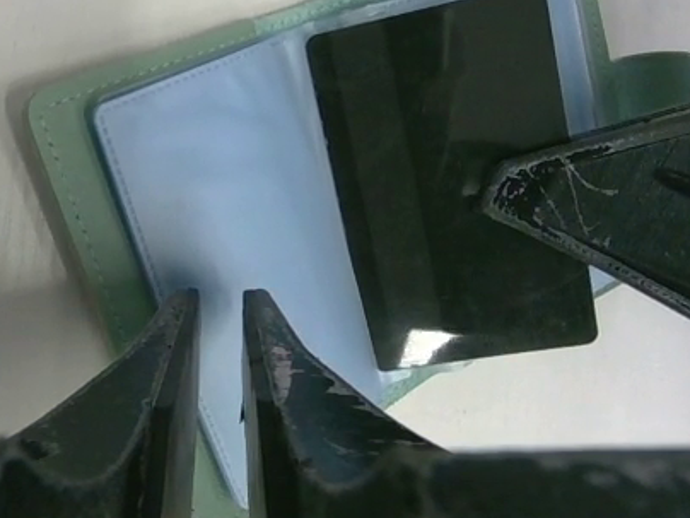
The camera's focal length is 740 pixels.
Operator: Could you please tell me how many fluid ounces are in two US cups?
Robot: 16 US fluid ounces
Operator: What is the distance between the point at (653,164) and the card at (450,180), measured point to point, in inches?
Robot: roughly 1.7 in
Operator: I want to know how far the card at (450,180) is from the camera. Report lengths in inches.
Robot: roughly 7.1 in
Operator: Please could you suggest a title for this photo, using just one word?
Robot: Gripper
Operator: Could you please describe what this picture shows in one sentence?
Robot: Worn black gripper fingers reach over an open green holder with stitched edges, a pale blue inside and a glossy black rectangular panel, lying on a light surface.
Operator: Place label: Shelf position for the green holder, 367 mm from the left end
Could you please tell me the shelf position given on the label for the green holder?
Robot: The label gives the shelf position as 367 mm from the left end.
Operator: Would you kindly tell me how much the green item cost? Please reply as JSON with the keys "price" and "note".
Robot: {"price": null, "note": "The price can't be told from the photo."}
